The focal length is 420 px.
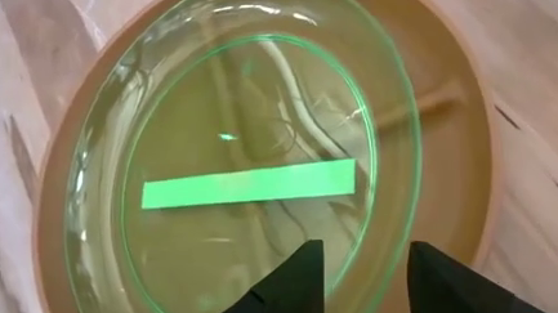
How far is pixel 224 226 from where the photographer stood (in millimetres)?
169

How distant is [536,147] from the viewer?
134 mm

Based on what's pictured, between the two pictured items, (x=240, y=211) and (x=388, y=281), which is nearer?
(x=388, y=281)

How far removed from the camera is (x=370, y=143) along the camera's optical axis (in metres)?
0.155

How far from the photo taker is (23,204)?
0.727 feet

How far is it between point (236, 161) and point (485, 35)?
0.108 m

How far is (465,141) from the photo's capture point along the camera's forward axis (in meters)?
0.138

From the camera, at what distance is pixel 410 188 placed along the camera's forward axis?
14.3cm

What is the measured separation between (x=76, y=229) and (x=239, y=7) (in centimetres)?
12.2

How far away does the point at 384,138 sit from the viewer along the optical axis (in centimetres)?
15.3

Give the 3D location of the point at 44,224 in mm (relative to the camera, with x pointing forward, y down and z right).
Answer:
(185, 30, -100)

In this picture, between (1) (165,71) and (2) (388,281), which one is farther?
(1) (165,71)

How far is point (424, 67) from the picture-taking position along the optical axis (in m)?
0.151

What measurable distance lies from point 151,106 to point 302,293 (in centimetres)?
14.9

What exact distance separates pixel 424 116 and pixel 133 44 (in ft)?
0.442

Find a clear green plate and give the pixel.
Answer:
(246, 147)

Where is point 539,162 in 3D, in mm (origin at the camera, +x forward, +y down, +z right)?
(132, 2, 87)

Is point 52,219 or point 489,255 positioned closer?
point 489,255
